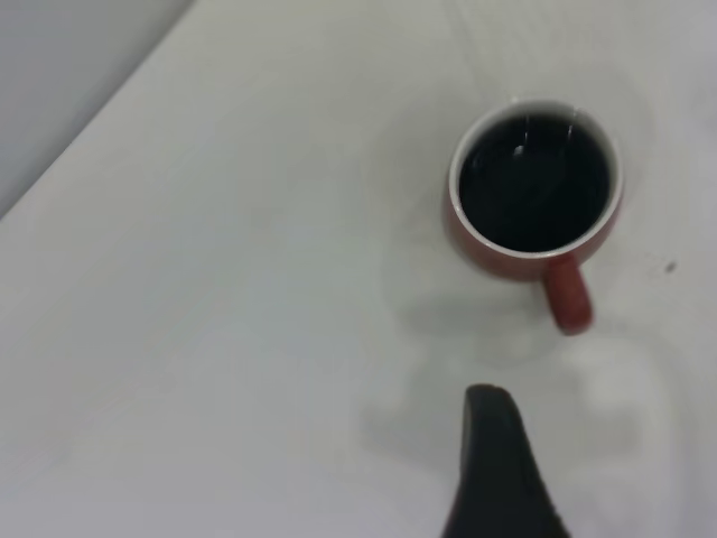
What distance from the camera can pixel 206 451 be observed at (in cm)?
46.9

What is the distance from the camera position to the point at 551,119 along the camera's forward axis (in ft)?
1.235

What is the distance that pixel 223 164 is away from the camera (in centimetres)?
48.2

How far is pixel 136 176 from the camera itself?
49.5 centimetres

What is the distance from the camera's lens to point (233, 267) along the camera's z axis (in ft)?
1.557

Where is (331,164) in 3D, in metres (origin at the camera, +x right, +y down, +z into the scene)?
(-0.024, -0.077, 0.466)

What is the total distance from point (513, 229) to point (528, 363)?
0.087 m

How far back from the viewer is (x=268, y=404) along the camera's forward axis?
463mm

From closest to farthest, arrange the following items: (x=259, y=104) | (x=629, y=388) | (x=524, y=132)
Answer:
(x=524, y=132)
(x=629, y=388)
(x=259, y=104)

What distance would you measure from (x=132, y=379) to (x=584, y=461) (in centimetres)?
30.5

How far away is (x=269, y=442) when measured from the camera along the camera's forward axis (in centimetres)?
46.1

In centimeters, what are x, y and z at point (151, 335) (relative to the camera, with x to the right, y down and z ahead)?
(-15.0, 4.1, 48.3)

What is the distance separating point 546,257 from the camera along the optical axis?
1.069ft

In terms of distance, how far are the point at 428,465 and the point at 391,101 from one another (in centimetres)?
24.1

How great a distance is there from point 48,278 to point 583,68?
0.396 m

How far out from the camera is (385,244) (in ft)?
1.489

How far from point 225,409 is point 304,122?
0.669 feet

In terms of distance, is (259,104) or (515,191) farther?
(259,104)

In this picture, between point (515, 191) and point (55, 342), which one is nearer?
point (515, 191)

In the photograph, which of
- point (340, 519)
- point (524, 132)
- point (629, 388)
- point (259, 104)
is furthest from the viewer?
point (259, 104)

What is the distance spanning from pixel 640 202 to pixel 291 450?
273mm

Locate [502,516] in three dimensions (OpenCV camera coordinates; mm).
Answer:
(17, 29, 84)

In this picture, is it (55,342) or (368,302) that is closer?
(368,302)
